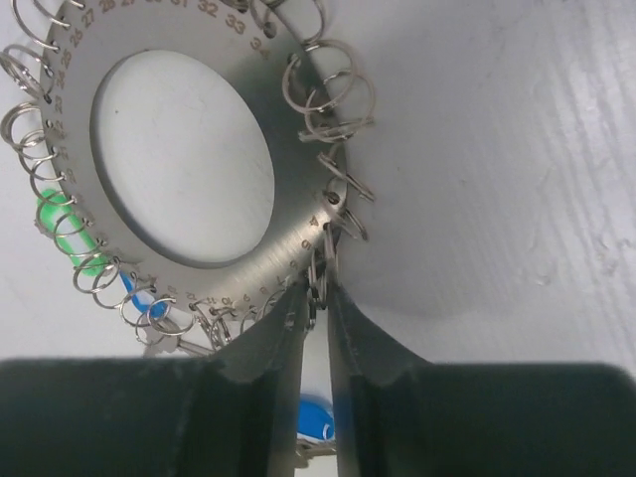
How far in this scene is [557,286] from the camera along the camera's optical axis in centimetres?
12.2

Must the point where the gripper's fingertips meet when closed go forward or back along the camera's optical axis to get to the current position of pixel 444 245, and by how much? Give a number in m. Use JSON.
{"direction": "back", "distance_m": 0.019}

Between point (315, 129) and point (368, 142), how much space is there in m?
0.019

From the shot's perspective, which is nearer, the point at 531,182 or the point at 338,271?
the point at 531,182

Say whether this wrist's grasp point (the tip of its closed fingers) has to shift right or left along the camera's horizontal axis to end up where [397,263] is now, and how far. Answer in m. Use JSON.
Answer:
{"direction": "right", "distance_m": 0.030}

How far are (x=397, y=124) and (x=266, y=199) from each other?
5.9 cm

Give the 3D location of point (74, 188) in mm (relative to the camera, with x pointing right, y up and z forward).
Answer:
(-119, 27, 186)

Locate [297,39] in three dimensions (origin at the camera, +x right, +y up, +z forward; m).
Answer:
(-0.007, 0.064, 0.121)

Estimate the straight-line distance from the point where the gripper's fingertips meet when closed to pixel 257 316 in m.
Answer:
0.041

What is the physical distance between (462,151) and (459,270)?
4.1 cm

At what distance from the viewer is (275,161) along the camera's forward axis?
0.142 metres

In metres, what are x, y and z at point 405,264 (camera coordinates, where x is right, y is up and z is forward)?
(0.031, -0.008, 0.139)

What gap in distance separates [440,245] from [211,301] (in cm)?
10.9

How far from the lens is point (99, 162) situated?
177 mm

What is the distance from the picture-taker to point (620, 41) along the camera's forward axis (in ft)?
0.304

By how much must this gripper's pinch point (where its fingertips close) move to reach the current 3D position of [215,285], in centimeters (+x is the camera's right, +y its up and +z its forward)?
(-4.6, -0.2, 2.9)

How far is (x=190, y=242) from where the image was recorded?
0.176 m

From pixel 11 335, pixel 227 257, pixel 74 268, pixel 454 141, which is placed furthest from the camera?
pixel 11 335

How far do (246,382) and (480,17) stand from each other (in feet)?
0.352

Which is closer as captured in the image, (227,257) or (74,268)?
(227,257)

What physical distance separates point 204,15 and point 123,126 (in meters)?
0.063

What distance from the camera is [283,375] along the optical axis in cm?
6.4

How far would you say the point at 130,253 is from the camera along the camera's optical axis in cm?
19.1

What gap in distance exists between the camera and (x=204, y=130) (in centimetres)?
15.1

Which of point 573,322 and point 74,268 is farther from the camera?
point 74,268

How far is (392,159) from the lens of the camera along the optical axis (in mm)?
125

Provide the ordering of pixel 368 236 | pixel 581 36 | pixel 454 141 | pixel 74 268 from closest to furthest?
pixel 581 36 → pixel 454 141 → pixel 368 236 → pixel 74 268
